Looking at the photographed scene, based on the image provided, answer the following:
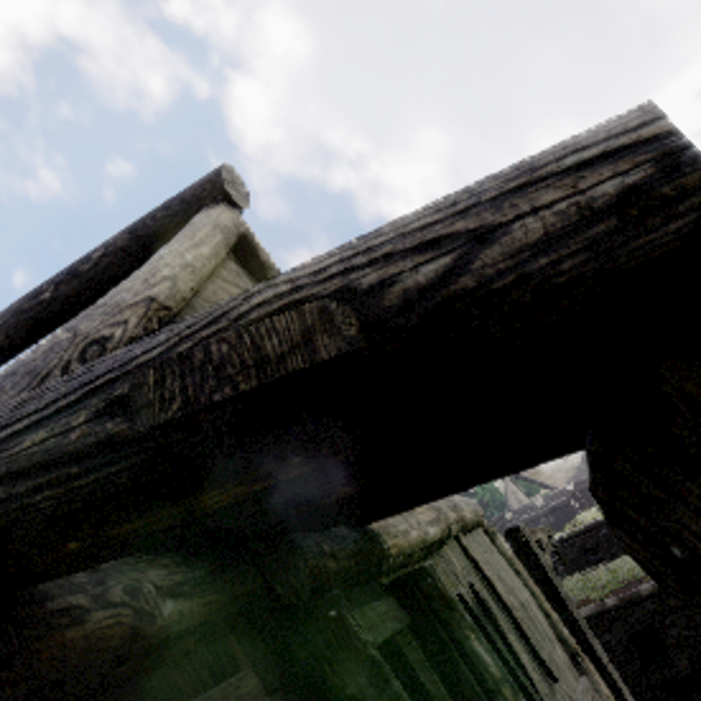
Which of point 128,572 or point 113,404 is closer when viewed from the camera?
point 113,404

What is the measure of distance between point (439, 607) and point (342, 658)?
6.77 ft

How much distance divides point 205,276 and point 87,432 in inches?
165

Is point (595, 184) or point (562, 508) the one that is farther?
point (562, 508)

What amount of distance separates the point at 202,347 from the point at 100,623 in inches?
68.0

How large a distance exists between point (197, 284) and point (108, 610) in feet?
10.3

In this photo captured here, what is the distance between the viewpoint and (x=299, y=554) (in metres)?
4.66

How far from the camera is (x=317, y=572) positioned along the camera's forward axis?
4859mm

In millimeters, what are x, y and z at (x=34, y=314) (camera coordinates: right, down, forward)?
(-3072, -346, 7561)

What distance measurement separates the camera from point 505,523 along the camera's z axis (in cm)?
6018

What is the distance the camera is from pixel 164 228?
706 centimetres

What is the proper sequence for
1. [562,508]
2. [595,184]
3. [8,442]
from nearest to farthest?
[595,184] → [8,442] → [562,508]

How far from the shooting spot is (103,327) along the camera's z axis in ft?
13.7

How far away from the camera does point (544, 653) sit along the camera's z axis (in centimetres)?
851

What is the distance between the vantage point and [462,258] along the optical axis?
5.09ft

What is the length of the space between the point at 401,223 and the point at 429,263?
13cm

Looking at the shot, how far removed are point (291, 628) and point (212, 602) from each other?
639 mm

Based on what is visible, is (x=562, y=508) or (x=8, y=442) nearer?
(x=8, y=442)

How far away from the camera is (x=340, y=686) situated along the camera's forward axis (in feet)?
13.1

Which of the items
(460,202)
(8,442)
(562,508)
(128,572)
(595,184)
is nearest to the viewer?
(595,184)

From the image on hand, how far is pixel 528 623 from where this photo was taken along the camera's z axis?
360 inches

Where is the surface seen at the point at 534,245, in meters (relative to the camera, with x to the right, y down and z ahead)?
(0.32, -0.19, 1.52)

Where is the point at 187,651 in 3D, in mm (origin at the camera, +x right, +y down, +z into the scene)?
(-690, 1256, 3328)
